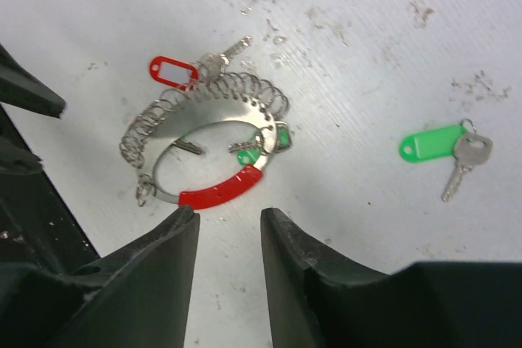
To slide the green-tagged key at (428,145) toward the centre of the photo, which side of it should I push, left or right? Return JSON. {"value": "right"}
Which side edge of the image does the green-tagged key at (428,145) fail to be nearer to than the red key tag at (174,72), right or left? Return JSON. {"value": "left"}
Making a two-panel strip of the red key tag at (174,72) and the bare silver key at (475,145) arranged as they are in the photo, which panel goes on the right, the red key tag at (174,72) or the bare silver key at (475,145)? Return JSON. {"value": "the bare silver key"}
